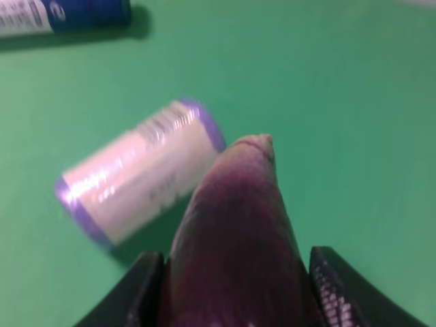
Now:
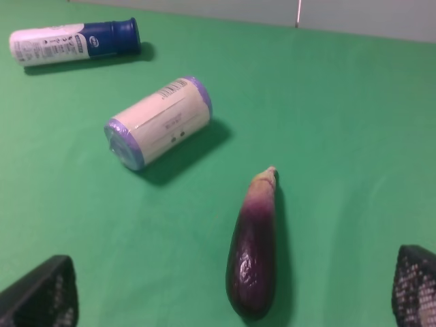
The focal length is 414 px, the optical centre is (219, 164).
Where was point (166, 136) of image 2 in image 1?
[150, 209]
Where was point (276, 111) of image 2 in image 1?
[325, 146]
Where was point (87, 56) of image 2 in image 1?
[49, 30]
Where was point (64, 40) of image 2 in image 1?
[13, 8]
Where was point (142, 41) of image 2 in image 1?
[133, 5]
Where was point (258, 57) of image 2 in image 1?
[303, 43]
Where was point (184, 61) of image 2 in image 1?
[193, 44]
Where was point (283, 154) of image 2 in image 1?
[332, 231]
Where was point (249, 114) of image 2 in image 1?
[283, 150]
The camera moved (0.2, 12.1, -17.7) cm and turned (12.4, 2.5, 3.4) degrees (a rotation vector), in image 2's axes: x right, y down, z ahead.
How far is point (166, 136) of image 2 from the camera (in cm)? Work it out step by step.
Same point in image 1: (150, 209)
Lens distortion: small
With the camera's turn undone = (150, 209) rotated by (-12.4, -2.5, -3.4) degrees = (133, 309)
Parallax in y = 309 − 136 = 173 px
Pixels from centre = 309 − 164 = 145 px
Depth = (focal length × move down − pixels from centre × move ahead) / parallax = (414 × 12.1 − 145 × (-17.7)) / 173 = (5009.4 − (-2566.5)) / 173 = 7575.9 / 173 = 43.8 cm
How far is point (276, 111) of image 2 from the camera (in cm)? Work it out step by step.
Same point in image 1: (325, 146)
Lens distortion: small
With the camera's turn undone = (325, 146) rotated by (-12.4, -2.5, -3.4) degrees = (309, 230)
Parallax in y = 230 − 111 = 119 px
Pixels from centre = 230 − 164 = 66 px
Depth = (focal length × move down − pixels from centre × move ahead) / parallax = (414 × 12.1 − 66 × (-17.7)) / 119 = (5009.4 − (-1168.2)) / 119 = 6177.6 / 119 = 51.9 cm
